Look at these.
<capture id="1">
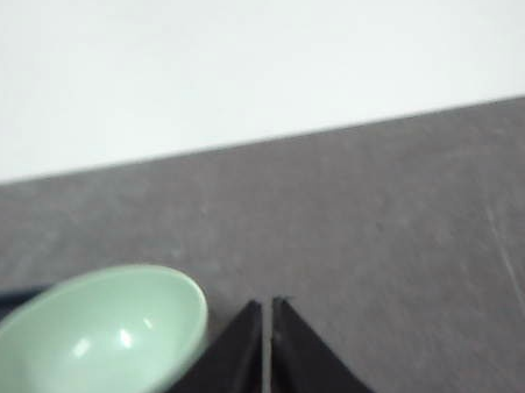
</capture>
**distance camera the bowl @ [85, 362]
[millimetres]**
368

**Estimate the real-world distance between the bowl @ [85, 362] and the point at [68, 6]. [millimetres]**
481

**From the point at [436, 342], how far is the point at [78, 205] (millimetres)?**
461

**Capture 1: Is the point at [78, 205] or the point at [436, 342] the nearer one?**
point at [436, 342]

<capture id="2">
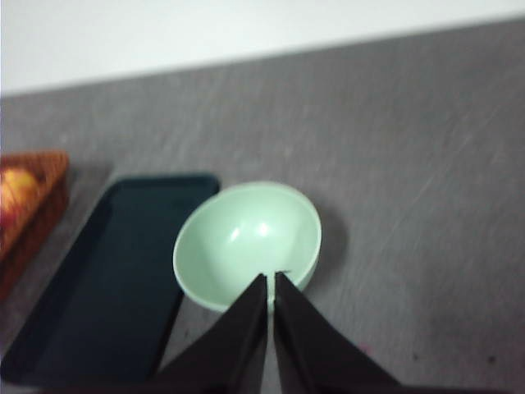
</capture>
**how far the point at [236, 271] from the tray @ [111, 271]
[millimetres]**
141

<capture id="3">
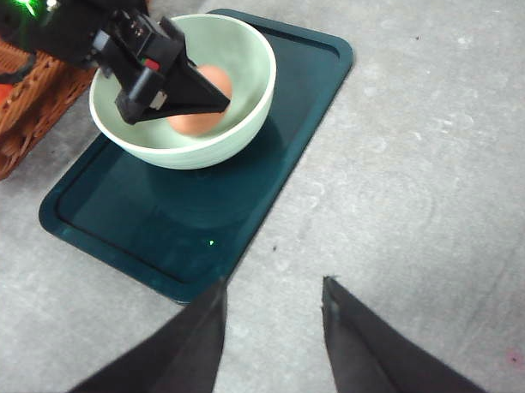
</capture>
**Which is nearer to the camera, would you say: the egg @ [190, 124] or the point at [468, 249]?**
point at [468, 249]

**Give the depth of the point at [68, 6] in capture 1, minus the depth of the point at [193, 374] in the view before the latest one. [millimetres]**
598

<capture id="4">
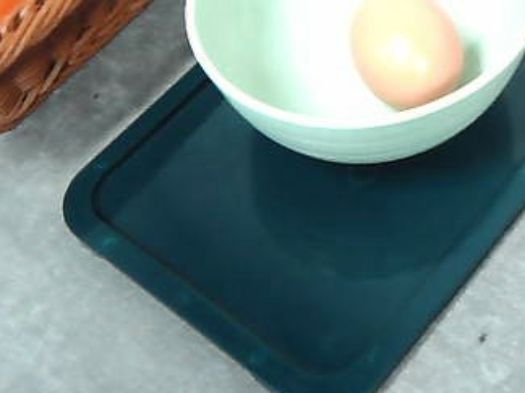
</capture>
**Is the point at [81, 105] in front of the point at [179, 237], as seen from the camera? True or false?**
False.

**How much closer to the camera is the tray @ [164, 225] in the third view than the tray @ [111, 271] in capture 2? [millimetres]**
118

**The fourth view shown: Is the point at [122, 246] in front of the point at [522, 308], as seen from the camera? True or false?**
False.

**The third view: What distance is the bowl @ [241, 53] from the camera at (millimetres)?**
307

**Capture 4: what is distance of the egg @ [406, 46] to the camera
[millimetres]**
284

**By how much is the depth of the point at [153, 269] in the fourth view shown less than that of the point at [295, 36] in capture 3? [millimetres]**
68

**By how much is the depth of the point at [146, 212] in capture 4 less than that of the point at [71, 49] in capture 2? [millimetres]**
424

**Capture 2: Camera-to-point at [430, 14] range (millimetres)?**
588

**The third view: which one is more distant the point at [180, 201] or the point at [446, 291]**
point at [180, 201]

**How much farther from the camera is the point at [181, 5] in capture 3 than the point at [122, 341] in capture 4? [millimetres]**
130

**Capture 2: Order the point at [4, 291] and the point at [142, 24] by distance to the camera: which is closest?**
point at [4, 291]

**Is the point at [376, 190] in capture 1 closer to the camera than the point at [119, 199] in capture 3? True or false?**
False.

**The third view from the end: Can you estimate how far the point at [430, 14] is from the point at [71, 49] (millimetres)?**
663

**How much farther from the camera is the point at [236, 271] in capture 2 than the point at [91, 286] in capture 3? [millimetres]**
104

